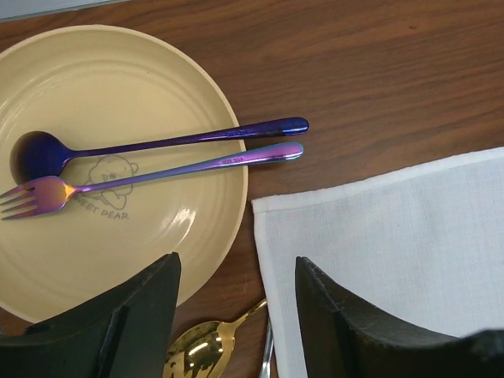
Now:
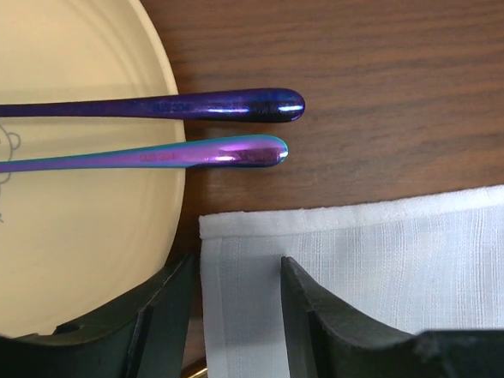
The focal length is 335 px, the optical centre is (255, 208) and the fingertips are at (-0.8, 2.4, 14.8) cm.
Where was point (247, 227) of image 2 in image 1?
[280, 204]
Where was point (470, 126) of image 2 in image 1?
[401, 129]
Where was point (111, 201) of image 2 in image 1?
[197, 195]
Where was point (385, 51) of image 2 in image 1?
[345, 93]
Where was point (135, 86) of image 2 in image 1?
[205, 127]
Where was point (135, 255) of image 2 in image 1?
[218, 223]
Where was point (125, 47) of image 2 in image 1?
[200, 106]
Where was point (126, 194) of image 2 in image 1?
[206, 189]
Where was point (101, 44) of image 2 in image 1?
[184, 106]
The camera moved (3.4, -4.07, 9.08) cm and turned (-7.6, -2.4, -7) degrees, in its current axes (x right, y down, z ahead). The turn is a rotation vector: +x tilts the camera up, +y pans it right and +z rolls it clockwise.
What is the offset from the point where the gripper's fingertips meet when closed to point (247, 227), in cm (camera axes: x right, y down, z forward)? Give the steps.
Match in image 1: (280, 204)
Lens distortion: small
Without the rotation = (280, 204) rotated by (7.6, 2.4, 7) degrees = (298, 163)
Disparity in y = 163 - 227 = -64 px
Pixels from centre = 163 - 208 = -45 px
Depth = (focal length × move down - pixels from centre × move ahead) / disparity = (335 × (-4.07) - (-45) × 9.08) / (-64) = (-1363.45 - (-408.6)) / (-64) = -954.85 / (-64) = 14.9 cm
Right of the camera = (x - centre x) × depth / focal length = (247 - 255) × 14.9 / 335 = -0.4 cm
Down from the camera = (y - centre y) × depth / focal length = (227 - 208) × 14.9 / 335 = 0.8 cm
Offset = (right, down, depth) - fingertips = (-0.4, 0.8, 14.9) - (-0.8, 2.4, 14.8) = (0.4, -1.6, 0.1) cm
Would closing now pinch that exact spot? maybe
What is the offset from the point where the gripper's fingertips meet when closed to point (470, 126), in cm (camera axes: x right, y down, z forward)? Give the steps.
Match in image 1: (401, 129)
Lens distortion: small
Without the rotation = (401, 129) rotated by (7.6, 2.4, 7) degrees = (436, 99)
Disparity in x = 436 - 470 = -34 px
Pixels from centre = 436 - 255 = 181 px
Depth = (focal length × move right - pixels from centre × move ahead) / disparity = (335 × 3.4 - 181 × 9.08) / (-34) = (1139 - 1643.48) / (-34) = -504.48 / (-34) = 14.8 cm
Right of the camera ≈ 9.7 cm
Down from the camera ≈ -3.7 cm
Offset = (right, down, depth) - fingertips = (9.7, -3.7, 14.8) - (-0.8, 2.4, 14.8) = (10.5, -6.1, 0.0) cm
Would closing now pinch that exact spot? no
